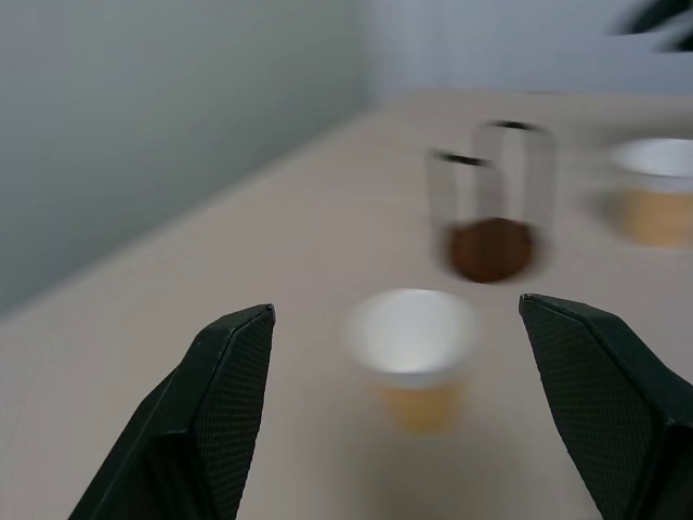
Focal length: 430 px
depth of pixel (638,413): 0.06 metres.
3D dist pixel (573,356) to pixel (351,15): 0.94 metres.
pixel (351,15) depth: 0.86 metres.
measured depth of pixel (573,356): 0.08 metres.
